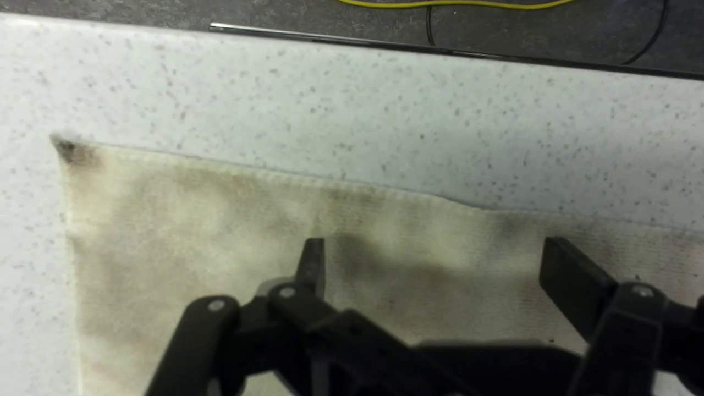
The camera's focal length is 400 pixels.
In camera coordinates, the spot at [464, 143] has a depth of 166 millimeters.
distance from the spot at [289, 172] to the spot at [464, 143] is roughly 74 millimeters
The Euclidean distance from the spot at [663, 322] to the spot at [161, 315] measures 193 millimeters.
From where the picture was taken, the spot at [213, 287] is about 187 millimeters away.
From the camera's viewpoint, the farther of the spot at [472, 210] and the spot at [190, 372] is the spot at [472, 210].
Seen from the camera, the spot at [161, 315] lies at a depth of 191 millimeters.
